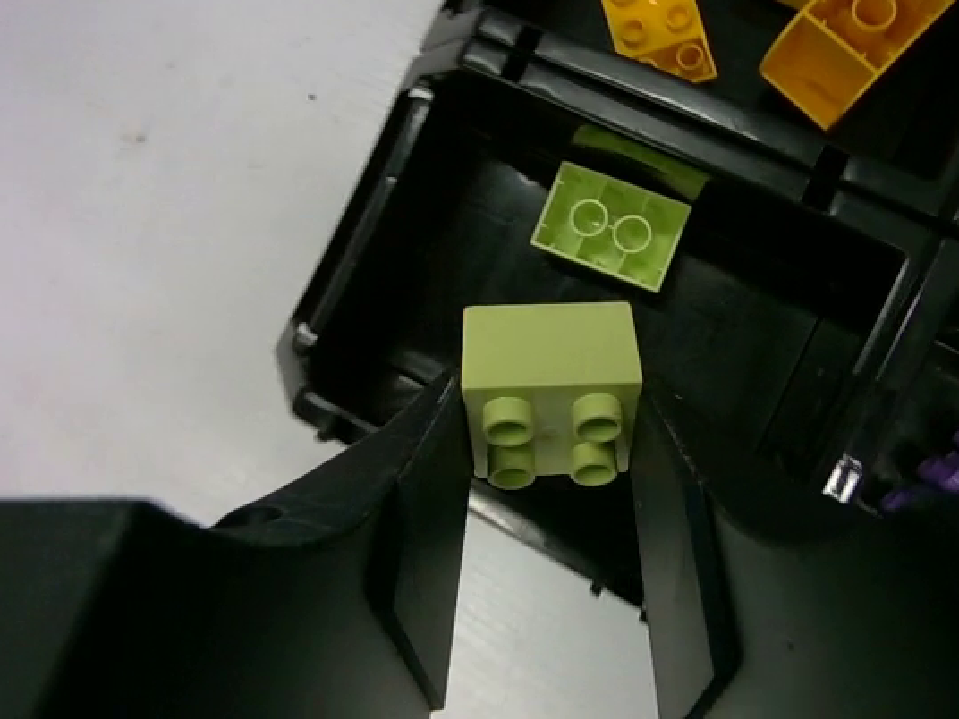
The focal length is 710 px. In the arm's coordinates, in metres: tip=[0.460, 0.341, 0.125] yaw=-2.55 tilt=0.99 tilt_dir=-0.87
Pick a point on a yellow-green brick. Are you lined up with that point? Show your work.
Yellow-green brick: at (551, 392)
Spot straight below the gripper: (550, 385)
Offset right in the picture ≈ 0.003 m
Offset up in the picture ≈ -0.001 m
Picture right, in the arm's axes = (cos(yaw), sin(yaw)) = (cos(-2.55), sin(-2.55)) = (-0.830, -0.558)
Picture up, in the arm's axes = (-sin(yaw), cos(yaw)) = (0.558, -0.830)
Move = offset right × picture right + offset up × picture up = 0.003 × (-0.830, -0.558) + (-0.001) × (0.558, -0.830) = (-0.003, -0.001) m
Goal = tip + move = (0.460, 0.341) + (-0.003, -0.001) = (0.457, 0.340) m
Length of the move = √((-0.003)² + (-0.001)²) = 0.003 m
Lined up (within 0.02 m)? 0.003 < 0.02, so yes
